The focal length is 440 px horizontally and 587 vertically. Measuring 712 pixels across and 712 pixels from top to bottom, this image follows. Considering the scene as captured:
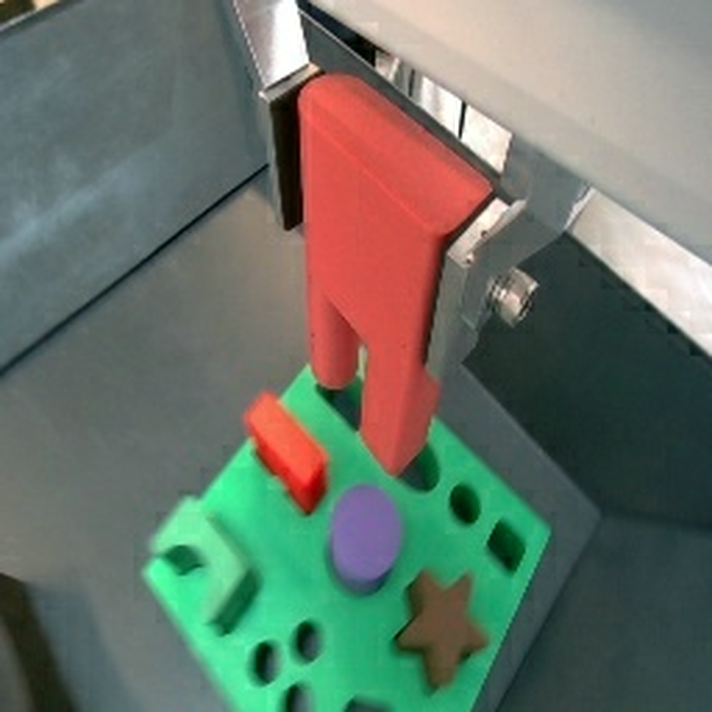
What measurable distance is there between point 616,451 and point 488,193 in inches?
13.72

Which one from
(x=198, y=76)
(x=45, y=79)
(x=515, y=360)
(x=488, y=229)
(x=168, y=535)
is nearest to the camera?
(x=488, y=229)

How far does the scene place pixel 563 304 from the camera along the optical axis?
36.6 cm

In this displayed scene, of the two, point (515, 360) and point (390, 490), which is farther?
point (515, 360)

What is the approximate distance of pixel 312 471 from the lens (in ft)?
1.027

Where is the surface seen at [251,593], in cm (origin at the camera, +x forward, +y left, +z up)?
(32.2, 7.2, -13.3)

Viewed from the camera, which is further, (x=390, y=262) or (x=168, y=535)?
(x=168, y=535)

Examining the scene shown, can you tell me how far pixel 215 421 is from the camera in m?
0.435

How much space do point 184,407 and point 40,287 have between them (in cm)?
18.8

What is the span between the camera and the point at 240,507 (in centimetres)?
35.2

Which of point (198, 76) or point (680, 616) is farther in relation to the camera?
point (198, 76)

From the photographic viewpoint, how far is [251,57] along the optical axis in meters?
0.131

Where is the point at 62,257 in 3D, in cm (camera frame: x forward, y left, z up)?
(46.6, 30.9, 8.0)

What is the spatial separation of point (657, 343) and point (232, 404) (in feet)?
1.225

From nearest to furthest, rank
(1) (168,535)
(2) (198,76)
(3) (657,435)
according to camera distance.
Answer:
(1) (168,535)
(3) (657,435)
(2) (198,76)

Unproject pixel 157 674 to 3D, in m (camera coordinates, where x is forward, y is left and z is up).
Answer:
(0.348, 0.154, -0.194)

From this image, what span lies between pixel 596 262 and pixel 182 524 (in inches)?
13.40

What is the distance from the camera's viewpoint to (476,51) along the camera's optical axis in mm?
73

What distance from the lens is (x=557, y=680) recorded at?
32.7cm

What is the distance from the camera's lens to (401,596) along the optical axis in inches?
12.95

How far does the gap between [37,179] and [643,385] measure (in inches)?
23.37

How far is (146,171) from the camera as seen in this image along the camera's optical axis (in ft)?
1.651

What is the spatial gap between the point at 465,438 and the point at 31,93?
0.520 metres
